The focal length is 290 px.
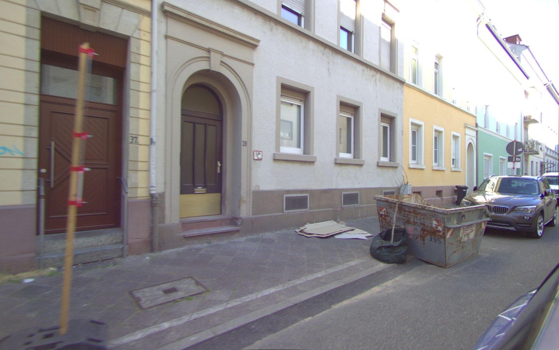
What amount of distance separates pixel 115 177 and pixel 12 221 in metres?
1.62

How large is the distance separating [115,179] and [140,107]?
4.42 feet

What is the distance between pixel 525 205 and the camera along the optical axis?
23.4ft

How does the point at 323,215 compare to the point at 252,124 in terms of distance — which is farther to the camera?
the point at 323,215

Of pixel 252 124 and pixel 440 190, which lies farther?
pixel 440 190

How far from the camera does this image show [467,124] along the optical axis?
1563 centimetres

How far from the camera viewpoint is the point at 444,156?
13678 millimetres

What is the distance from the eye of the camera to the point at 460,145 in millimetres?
15221

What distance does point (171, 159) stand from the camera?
519 cm

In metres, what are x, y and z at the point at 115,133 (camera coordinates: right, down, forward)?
(-2.89, -0.66, 5.22)

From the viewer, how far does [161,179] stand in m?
5.10

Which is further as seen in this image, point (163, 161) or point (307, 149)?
point (307, 149)

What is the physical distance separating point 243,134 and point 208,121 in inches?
32.1

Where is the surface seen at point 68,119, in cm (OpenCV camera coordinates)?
(-342, -83, 477)

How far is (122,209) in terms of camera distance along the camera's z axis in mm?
5048

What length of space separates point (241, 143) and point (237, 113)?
0.68 m

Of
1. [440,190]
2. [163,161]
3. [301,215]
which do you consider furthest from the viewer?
[440,190]

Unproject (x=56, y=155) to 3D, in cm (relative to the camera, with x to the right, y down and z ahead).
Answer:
(-335, -24, 441)

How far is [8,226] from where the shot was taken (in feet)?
12.3

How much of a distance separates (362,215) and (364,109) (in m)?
3.24

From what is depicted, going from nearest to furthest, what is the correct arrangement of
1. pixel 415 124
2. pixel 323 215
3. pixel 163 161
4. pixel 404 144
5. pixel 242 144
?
pixel 163 161
pixel 242 144
pixel 323 215
pixel 404 144
pixel 415 124

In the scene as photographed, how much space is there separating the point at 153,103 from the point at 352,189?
19.9 feet

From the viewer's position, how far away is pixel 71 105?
4790mm
